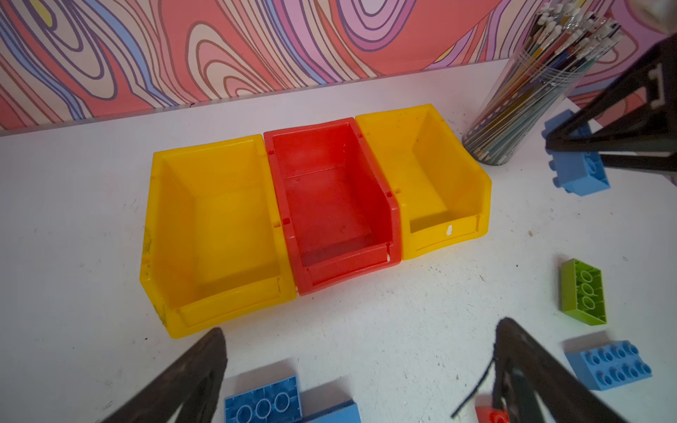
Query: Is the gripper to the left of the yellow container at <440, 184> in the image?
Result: Yes.
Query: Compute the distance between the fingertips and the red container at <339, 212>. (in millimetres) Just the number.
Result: 241
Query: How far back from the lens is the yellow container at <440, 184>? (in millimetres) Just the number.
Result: 346
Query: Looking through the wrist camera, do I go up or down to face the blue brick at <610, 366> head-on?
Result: down
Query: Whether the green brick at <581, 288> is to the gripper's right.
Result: Yes.
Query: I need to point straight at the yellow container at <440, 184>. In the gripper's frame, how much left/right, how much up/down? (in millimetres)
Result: right: 150, then down: 39
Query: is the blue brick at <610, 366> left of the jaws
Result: No.
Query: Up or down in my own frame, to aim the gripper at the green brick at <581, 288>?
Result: down
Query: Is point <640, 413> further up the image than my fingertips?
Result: No.
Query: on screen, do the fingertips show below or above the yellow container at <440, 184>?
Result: Below.
